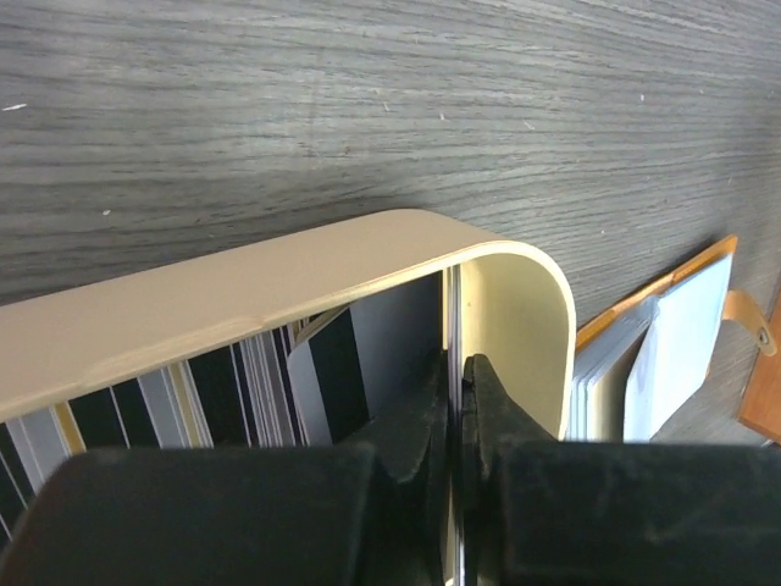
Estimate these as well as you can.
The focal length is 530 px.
From the hand's current position, the beige tray seen at [40, 350] is to the left.
From the viewpoint of this photo, the beige tray seen at [40, 350] is 0.08 m away.
